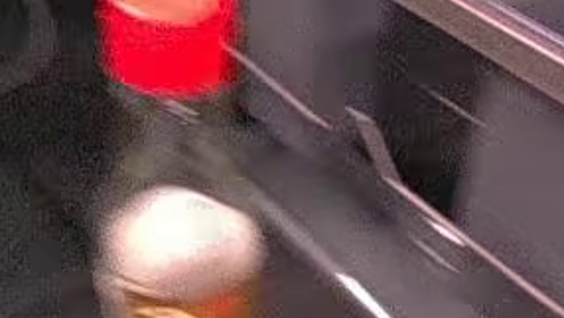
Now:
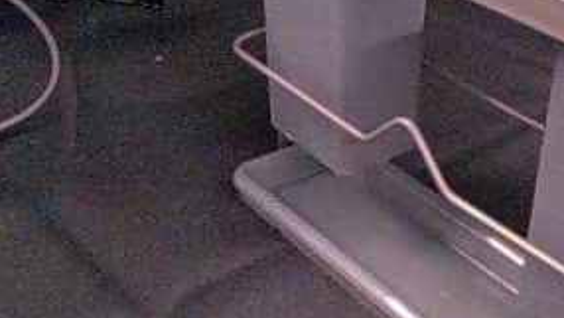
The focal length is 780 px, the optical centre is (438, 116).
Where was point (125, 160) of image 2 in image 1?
[103, 126]
